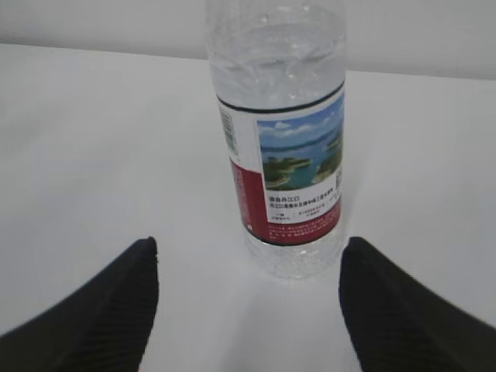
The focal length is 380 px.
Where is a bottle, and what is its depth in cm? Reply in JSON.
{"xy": [277, 50], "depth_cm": 15.7}
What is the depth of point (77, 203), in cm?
32.8
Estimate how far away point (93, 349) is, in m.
0.074
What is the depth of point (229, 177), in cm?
33.1
